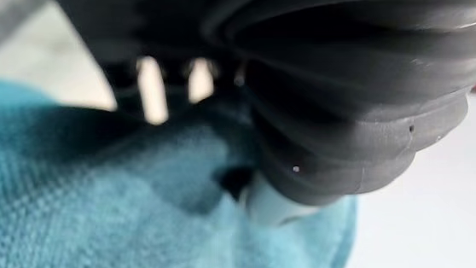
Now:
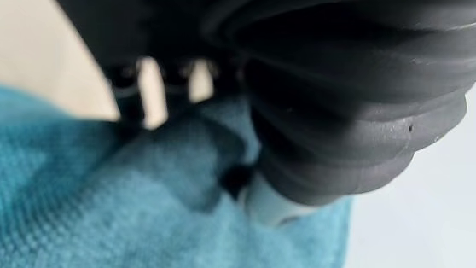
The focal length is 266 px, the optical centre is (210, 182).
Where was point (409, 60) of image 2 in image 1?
on the gripper
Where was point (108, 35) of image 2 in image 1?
on the gripper
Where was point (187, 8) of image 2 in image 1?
on the gripper
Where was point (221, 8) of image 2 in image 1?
on the gripper
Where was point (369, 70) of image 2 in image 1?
on the gripper
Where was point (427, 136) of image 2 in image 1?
on the gripper
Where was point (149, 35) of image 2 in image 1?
on the gripper
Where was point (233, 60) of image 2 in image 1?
on the gripper
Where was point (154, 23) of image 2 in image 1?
on the gripper
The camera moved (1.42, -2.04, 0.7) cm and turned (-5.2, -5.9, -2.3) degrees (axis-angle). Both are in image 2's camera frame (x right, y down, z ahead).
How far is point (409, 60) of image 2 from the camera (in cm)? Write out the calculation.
In image 1: it moves with the camera, so can't triangulate
Estimated depth ≈ 4.7 cm
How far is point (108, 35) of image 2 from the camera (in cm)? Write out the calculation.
In image 1: it moves with the camera, so can't triangulate
Estimated depth ≈ 8.3 cm
